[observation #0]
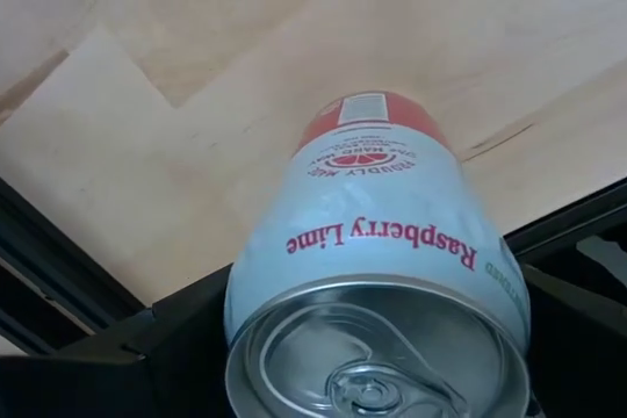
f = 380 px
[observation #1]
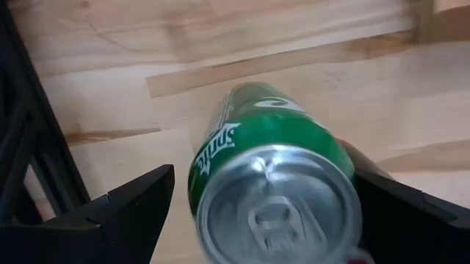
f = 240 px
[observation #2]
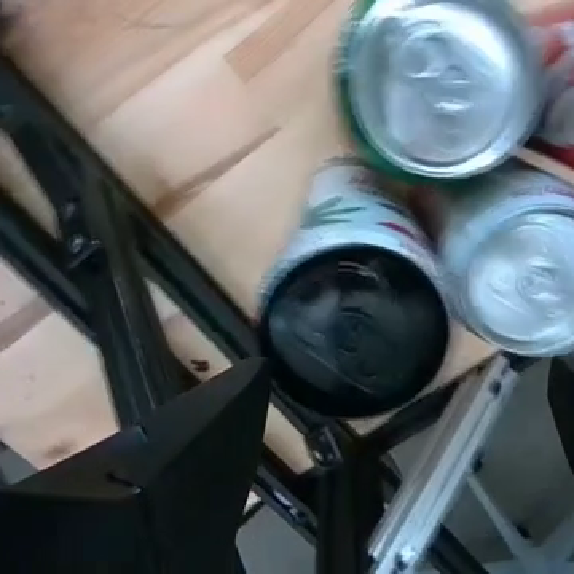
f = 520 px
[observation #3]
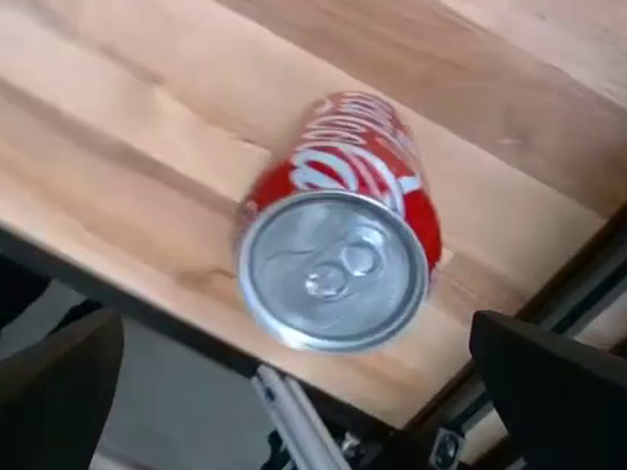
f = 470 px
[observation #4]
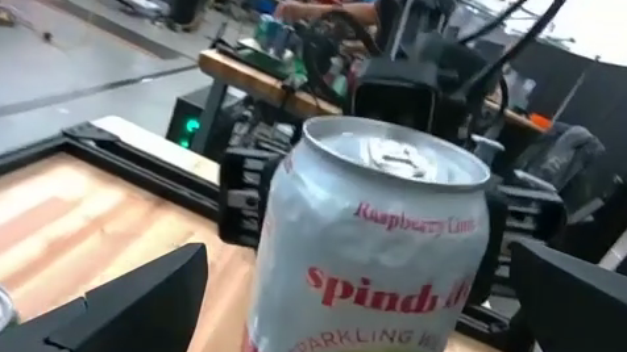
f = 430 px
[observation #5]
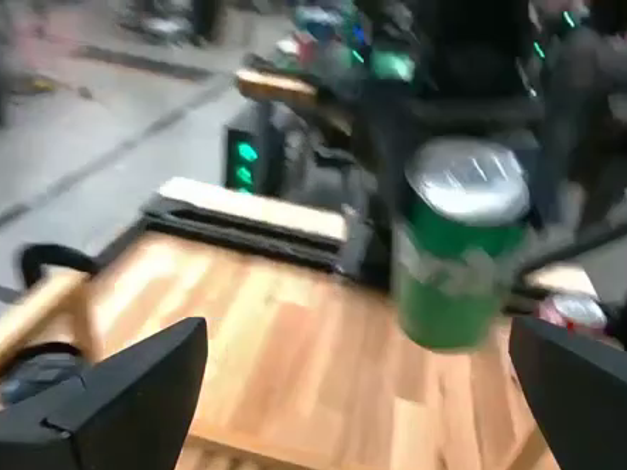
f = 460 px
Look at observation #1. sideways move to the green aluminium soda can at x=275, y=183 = Right by 0.1 inches
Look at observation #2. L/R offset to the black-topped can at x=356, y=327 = Left by 0.5 inches
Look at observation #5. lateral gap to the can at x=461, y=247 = Right by 2.2 inches
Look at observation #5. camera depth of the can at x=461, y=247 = 8.6 inches
